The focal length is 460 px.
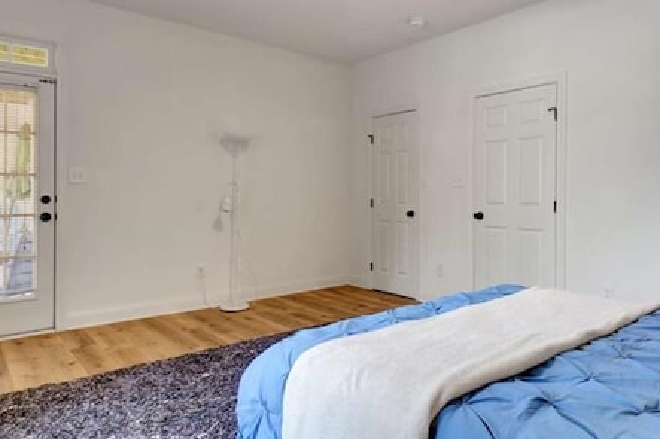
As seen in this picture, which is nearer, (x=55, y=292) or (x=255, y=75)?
(x=55, y=292)

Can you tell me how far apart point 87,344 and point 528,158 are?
3820 millimetres

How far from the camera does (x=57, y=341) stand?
378cm

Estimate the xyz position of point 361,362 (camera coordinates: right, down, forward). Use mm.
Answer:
(99, 427, 1386)

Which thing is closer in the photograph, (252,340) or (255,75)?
(252,340)

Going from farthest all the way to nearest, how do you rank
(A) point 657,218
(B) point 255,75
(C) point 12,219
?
(B) point 255,75 → (C) point 12,219 → (A) point 657,218

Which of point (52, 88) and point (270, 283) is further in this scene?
point (270, 283)

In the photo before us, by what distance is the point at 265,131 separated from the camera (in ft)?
16.9

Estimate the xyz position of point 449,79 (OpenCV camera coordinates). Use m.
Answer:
(1.21, -1.41, 4.49)

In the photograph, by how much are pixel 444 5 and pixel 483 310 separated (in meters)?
2.94

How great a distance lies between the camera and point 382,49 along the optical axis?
5.11 m

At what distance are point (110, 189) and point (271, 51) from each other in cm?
221

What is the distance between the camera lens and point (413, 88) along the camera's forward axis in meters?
4.90

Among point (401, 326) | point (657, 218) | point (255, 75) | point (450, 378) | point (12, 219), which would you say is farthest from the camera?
point (255, 75)

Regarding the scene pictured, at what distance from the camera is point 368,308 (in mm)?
4552

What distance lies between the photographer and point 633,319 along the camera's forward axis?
5.84 feet

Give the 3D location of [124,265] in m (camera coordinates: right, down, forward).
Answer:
(-1.80, 0.41, 4.35)

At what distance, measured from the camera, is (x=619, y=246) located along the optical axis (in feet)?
10.6

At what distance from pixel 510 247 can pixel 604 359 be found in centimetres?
277

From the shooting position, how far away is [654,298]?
3.03m

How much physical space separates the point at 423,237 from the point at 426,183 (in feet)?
1.87

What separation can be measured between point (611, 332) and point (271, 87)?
4337 millimetres

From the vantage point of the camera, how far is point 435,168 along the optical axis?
4.69 m
